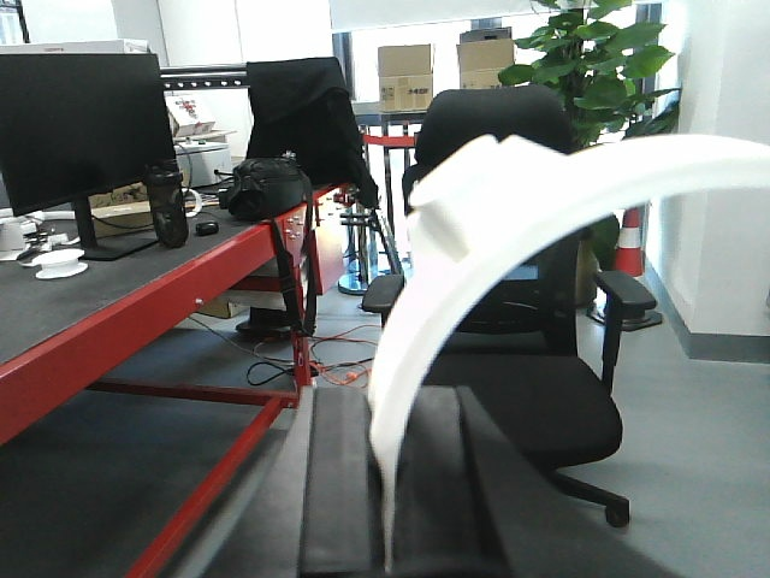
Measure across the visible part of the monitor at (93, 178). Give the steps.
Actual span: about 50.3 cm
Opposite edges: (93, 54), (94, 258)
Apparent span = sqrt((94 - 93)^2 + (258 - 54)^2) = 204 px
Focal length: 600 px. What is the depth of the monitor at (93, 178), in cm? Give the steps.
Distance from the camera = focal length * actual span / apparent span = 600 * 50.3 / 204 = 147.9 cm
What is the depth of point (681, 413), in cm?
209.4
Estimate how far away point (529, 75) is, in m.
2.659
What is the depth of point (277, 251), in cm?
173.1
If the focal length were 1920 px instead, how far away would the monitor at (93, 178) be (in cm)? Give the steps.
Distance from the camera = focal length * actual span / apparent span = 1920 * 50.3 / 204 = 473.4 cm
